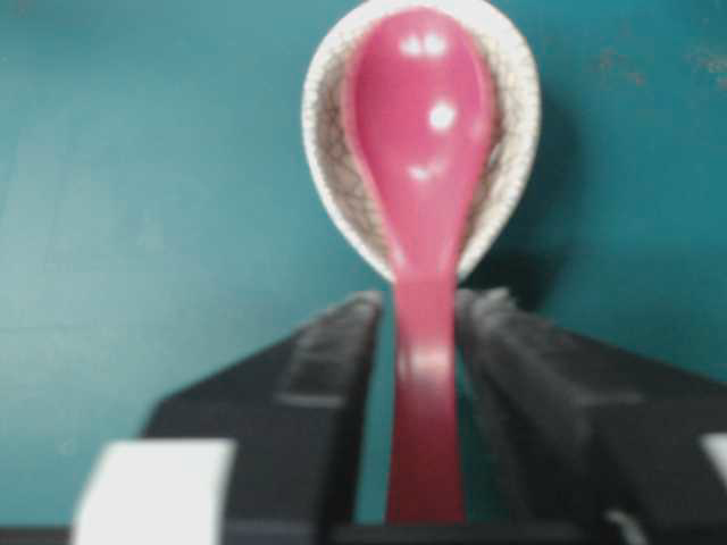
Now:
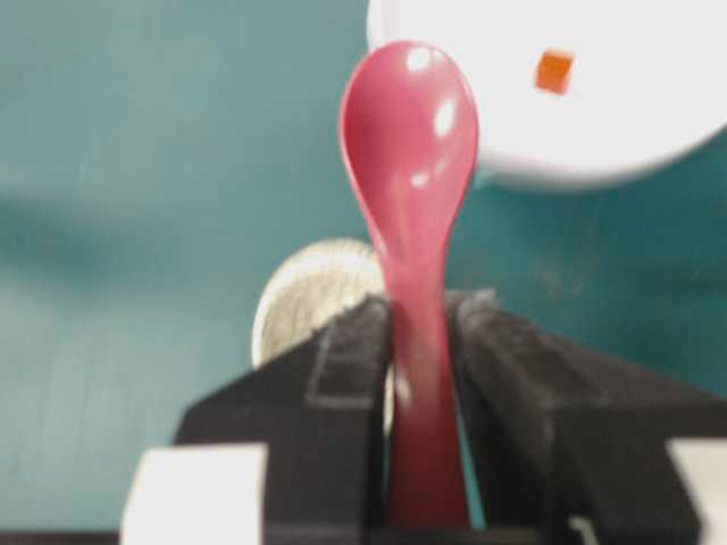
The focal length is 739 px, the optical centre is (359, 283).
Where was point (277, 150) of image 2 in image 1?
out of view
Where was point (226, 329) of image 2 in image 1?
[261, 128]
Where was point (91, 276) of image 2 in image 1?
[83, 53]
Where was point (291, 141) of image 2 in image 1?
out of view
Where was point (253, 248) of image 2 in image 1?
[302, 27]
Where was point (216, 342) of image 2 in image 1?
[246, 143]
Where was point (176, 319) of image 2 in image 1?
[194, 112]
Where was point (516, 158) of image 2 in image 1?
out of view
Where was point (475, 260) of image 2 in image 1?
[607, 56]
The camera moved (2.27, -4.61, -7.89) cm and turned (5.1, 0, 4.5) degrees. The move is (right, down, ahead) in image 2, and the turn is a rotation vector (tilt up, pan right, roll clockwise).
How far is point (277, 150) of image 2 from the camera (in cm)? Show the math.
Match in image 1: out of view, so can't triangulate
Depth ≈ 35.5 cm
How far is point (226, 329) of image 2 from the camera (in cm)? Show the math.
Match in image 1: (261, 128)
Lens distortion: small
With the camera's turn undone = (261, 128) rotated by (-5.1, 0, -4.5) degrees = (253, 204)
Shift in y = 204 - 329 = -125 px
Pixels from centre = 204 - 283 = -79 px
Depth = (focal length · move down - pixels from centre · move ahead) / shift = (739 · (-4.61) - (-79) · (-7.89)) / (-125) = (-3406.79 - 623.31) / (-125) = -4030.1 / (-125) = 32.2 cm
